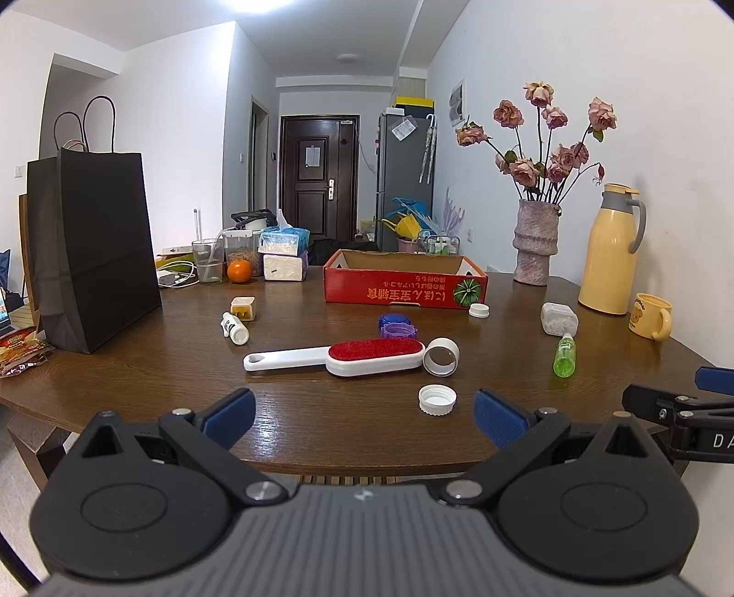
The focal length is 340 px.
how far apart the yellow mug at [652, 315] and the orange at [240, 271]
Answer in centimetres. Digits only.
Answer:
95.2
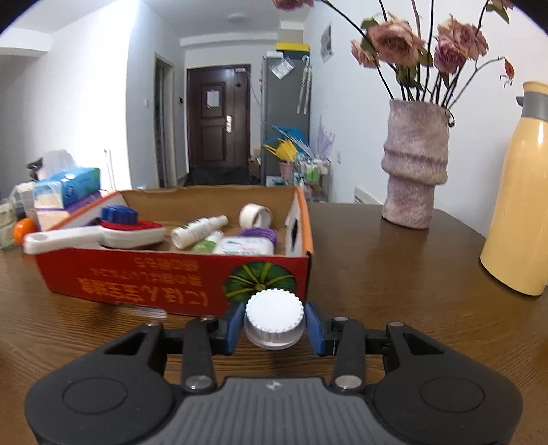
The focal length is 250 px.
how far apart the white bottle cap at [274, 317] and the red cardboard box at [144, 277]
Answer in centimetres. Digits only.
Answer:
13.9
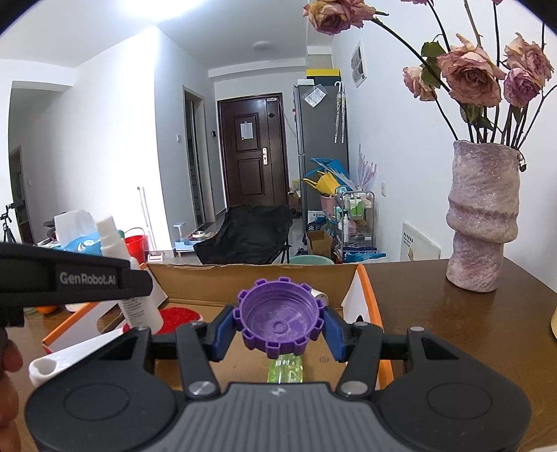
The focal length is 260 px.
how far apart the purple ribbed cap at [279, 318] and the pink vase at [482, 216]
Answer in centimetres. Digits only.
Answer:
34.9
